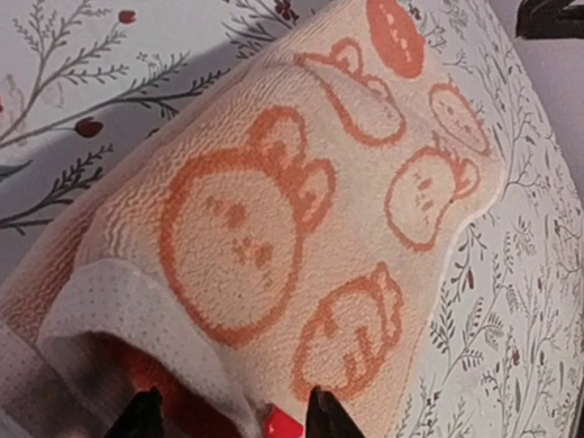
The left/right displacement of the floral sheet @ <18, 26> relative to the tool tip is 6.5 cm to the left.
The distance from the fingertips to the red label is 2.1 cm.
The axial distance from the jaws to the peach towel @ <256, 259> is 3.1 cm.
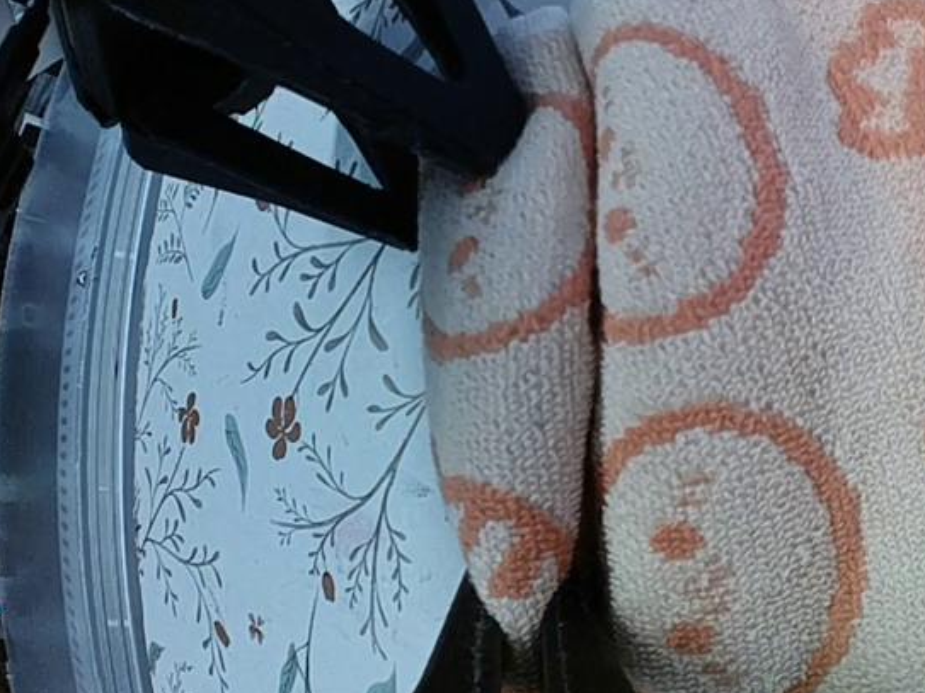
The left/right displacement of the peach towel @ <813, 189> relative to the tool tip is 4.2 cm to the right.
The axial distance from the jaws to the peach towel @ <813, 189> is 1.2 cm.
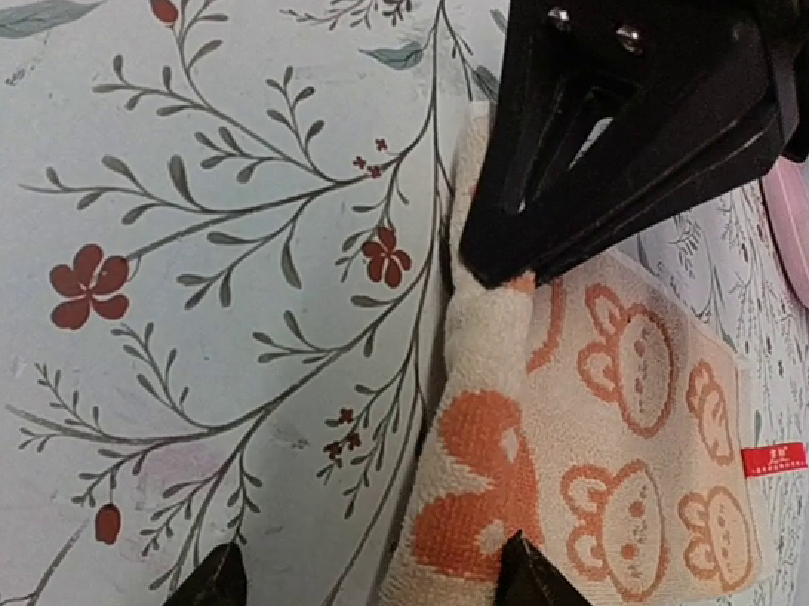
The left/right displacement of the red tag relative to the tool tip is 21.3 cm to the right.
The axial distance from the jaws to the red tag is 7.5 cm.
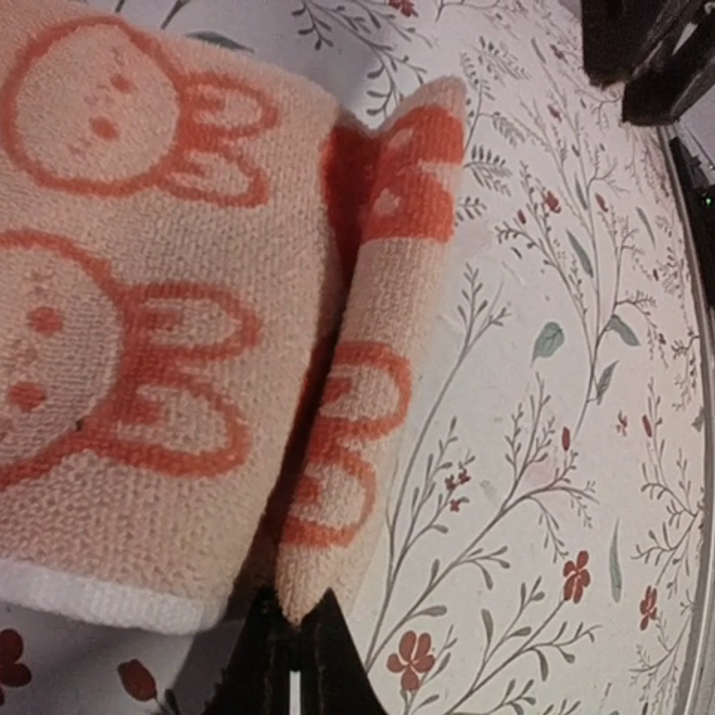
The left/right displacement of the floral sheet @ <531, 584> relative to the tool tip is 7.2 cm to the right.
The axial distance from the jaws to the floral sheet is 2.6 cm.
